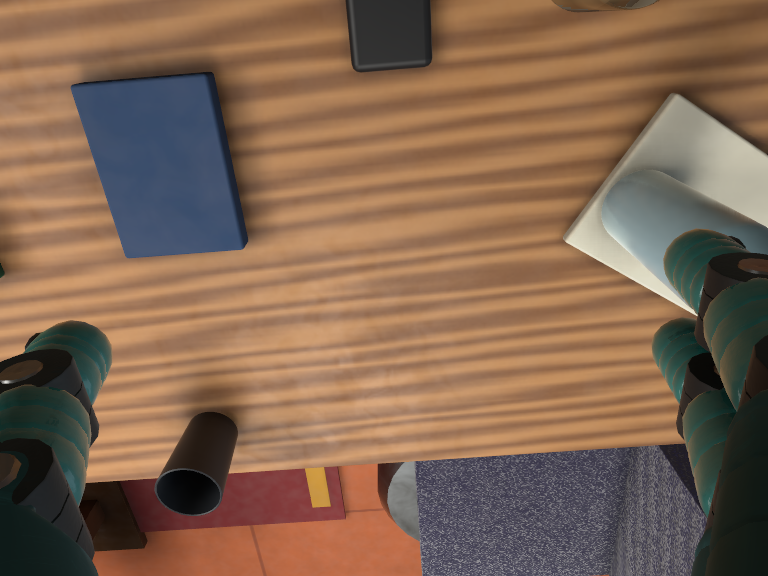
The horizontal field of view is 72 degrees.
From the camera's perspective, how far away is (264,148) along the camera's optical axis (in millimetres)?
457

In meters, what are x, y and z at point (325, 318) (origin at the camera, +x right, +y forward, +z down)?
(-0.060, 0.535, 0.031)

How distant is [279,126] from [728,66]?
0.376m

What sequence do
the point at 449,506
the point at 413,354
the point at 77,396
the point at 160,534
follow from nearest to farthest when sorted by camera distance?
the point at 77,396 → the point at 413,354 → the point at 449,506 → the point at 160,534

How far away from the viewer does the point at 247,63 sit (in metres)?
0.426

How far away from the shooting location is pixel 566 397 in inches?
23.01

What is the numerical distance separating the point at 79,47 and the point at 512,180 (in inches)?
14.78

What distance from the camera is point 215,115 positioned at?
1.391 ft

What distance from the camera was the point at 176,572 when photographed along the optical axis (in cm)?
184.8

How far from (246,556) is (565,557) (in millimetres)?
1205

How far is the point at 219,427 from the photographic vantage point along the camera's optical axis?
0.567 meters

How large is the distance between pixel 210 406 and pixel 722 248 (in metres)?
0.562

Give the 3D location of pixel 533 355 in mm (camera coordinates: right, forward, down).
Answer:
(159, 558, 72)

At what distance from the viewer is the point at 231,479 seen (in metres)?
1.628

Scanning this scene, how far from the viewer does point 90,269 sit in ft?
1.662

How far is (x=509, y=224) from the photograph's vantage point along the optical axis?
1.611 feet

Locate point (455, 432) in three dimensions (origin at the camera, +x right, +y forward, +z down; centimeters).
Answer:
(8.3, 60.6, 16.7)

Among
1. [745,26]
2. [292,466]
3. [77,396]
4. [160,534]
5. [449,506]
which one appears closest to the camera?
[77,396]

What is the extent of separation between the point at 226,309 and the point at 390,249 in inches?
6.98

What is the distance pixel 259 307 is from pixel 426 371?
0.621 feet

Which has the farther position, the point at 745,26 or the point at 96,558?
the point at 96,558

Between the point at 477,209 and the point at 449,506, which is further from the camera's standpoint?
the point at 449,506

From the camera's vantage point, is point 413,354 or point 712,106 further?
point 413,354
